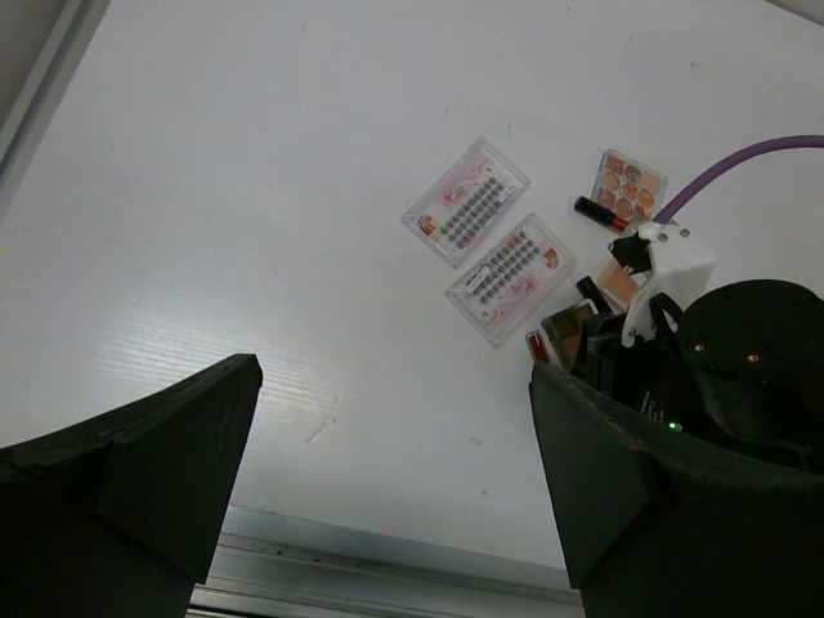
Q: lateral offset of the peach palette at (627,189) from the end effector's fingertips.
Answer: For the peach palette at (627,189): 21.8 cm right.
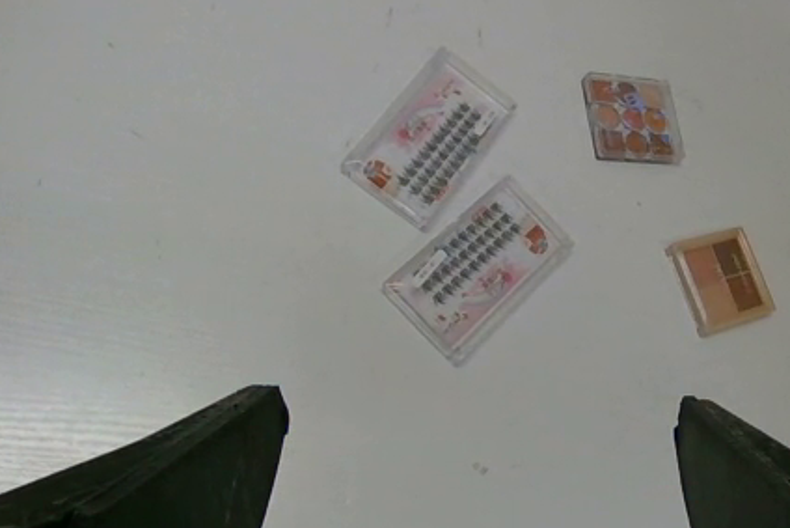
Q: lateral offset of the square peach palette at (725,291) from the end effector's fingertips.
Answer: For the square peach palette at (725,291): 16.1 cm right.
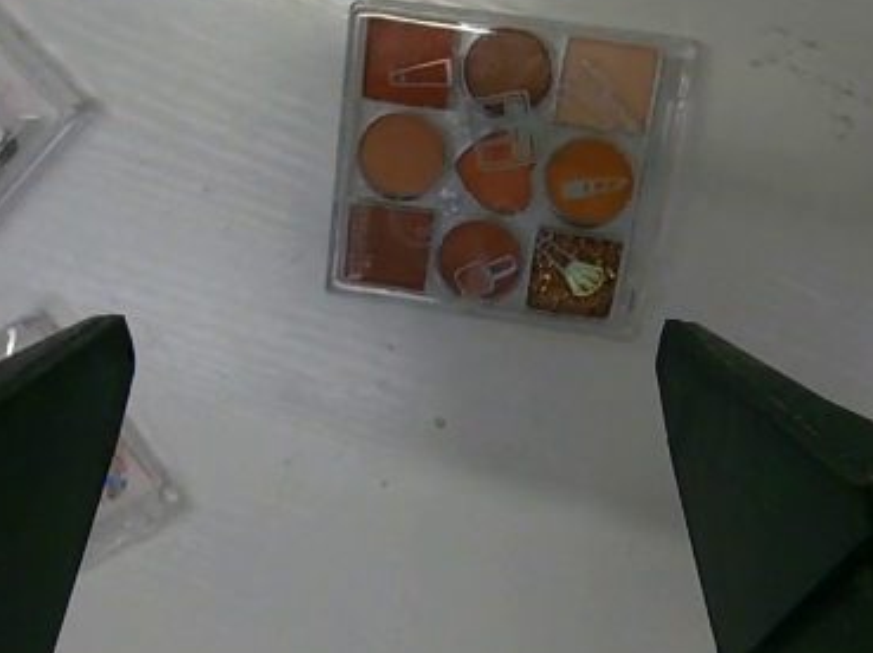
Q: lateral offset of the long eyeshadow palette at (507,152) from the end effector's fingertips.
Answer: For the long eyeshadow palette at (507,152): 2.3 cm right.
